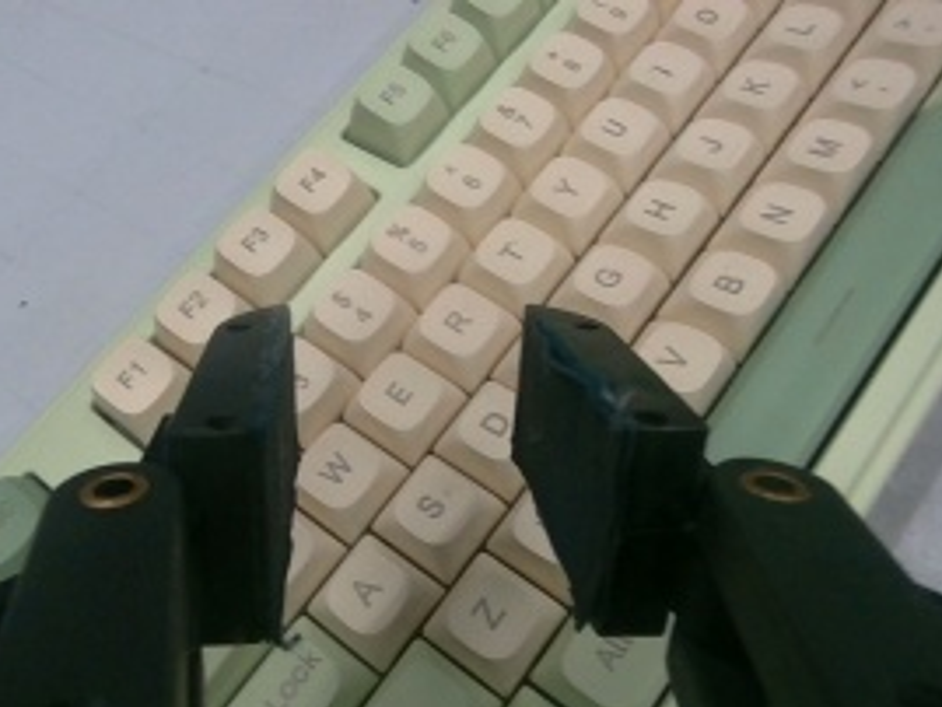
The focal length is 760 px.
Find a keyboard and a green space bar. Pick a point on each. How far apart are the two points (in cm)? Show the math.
Keyboard: pixel (758, 176), depth ~ 15.6 cm
Green space bar: pixel (803, 376), depth ~ 13.1 cm
Gap in the image plane ~ 4.3 cm
Depth gap = 15.6 - 13.1 = 2.5 cm
Total distance = sqrt(gap in the image plane**2 + depth gap**2) = sqrt(4.3**2 + 2.5**2) = 5.0 cm
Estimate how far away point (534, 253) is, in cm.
15.2
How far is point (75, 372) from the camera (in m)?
0.207
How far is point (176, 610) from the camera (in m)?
0.062
